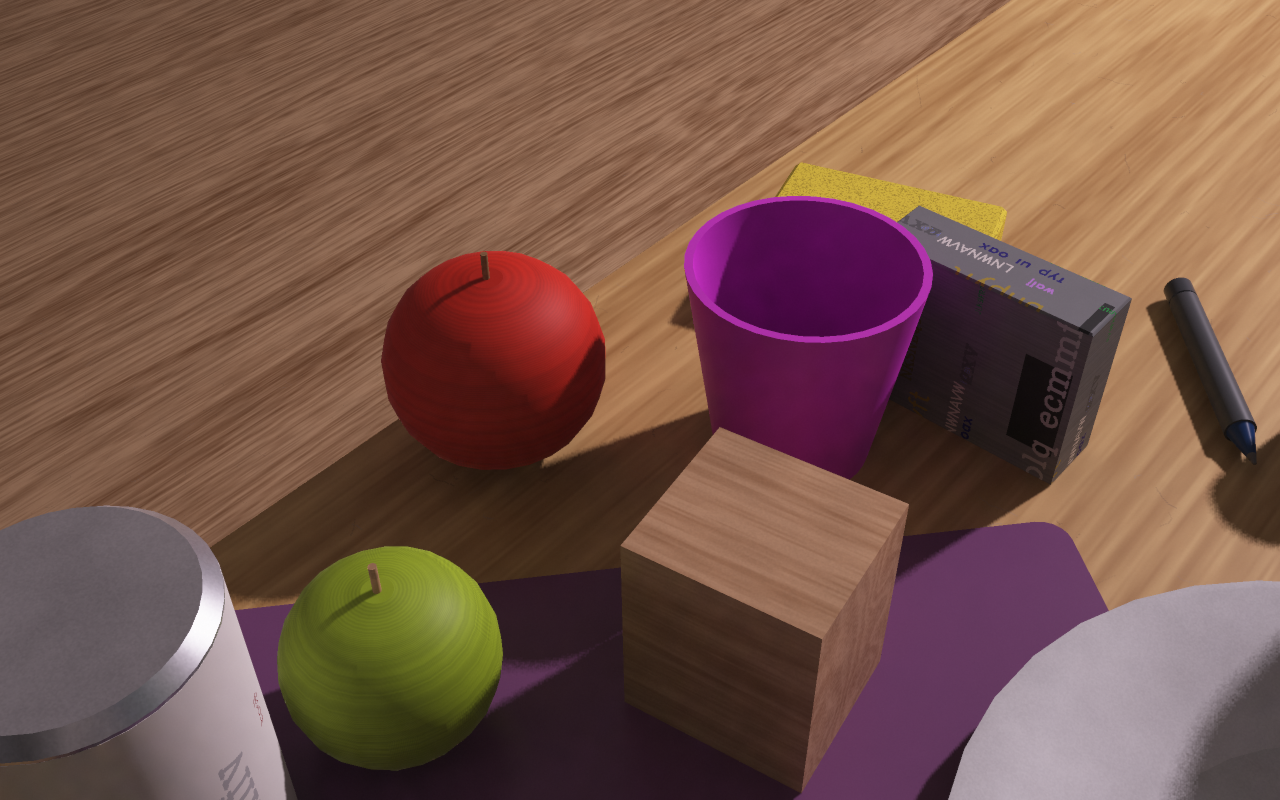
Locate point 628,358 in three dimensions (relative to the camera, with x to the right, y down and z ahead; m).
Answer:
(-0.005, -0.017, 0.540)

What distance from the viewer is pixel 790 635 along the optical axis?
34.6 cm

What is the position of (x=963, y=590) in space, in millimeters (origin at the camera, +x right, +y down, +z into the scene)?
(109, 64, 445)

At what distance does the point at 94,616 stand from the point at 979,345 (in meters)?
0.308

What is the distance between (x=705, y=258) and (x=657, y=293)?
0.350 ft

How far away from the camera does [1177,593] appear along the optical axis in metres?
0.420

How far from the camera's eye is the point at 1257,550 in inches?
18.13

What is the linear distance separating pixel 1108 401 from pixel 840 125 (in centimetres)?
22.7

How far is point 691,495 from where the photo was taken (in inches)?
14.88

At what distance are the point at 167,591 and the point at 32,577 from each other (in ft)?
0.108

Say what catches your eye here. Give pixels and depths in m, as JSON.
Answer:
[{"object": "cup", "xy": [804, 293], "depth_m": 0.498}, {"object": "block", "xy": [758, 603], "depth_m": 0.349}]

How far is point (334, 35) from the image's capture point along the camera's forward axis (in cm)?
235.1

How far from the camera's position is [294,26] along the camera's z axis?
237.9 centimetres

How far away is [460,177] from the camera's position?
78.79 inches

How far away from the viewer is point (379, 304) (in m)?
1.769

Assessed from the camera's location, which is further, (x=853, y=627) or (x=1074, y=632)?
(x=1074, y=632)

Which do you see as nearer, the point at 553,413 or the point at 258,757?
the point at 258,757

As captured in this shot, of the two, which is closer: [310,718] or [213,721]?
[213,721]
